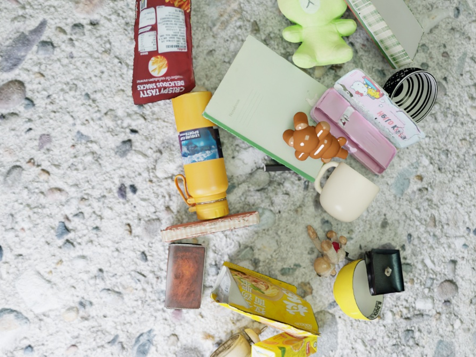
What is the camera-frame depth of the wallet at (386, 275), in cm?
98.7
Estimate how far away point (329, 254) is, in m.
0.941
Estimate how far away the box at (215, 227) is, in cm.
92.2
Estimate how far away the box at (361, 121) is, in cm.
96.4
